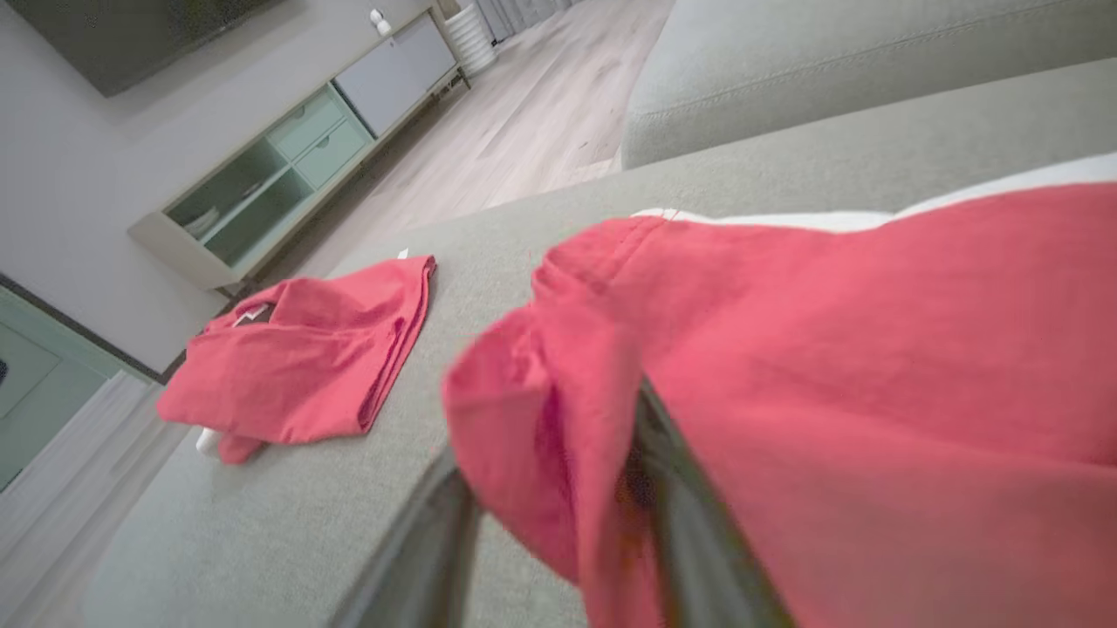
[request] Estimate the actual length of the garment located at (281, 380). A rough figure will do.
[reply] 19 cm
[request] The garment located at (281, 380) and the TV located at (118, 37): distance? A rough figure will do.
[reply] 228 cm
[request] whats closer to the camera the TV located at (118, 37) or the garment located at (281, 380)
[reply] the garment
